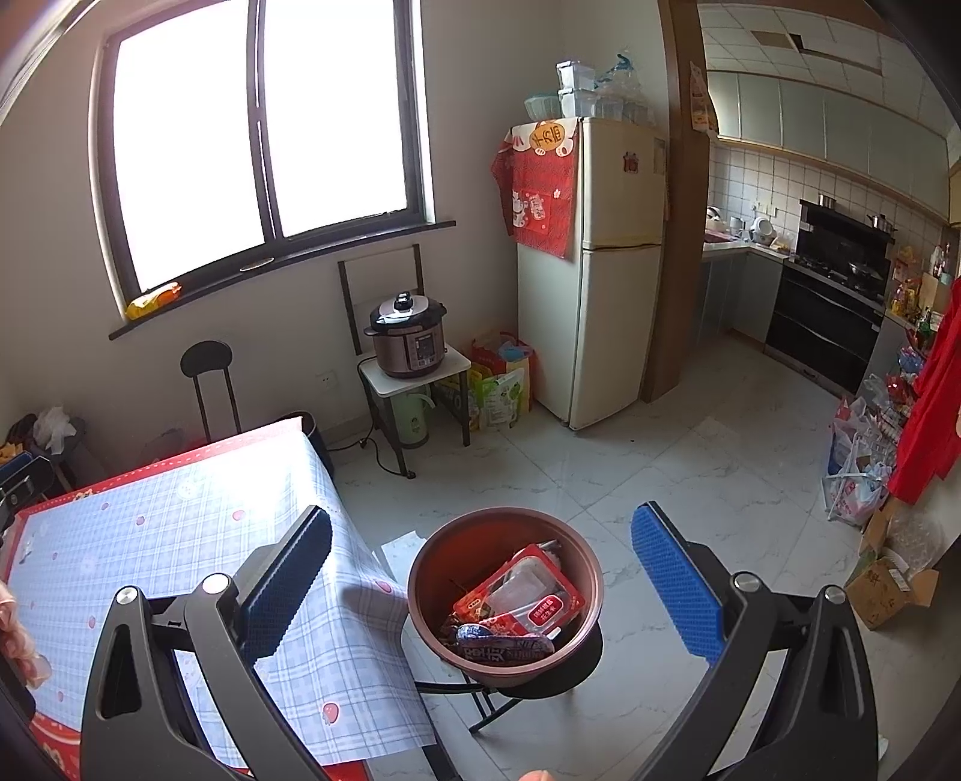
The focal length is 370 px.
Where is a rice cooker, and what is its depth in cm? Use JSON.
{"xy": [405, 329], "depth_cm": 124.2}
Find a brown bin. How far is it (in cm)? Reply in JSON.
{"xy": [465, 551], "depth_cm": 53.6}
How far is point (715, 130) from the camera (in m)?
1.036
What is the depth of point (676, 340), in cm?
173.1
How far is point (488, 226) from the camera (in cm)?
160.8
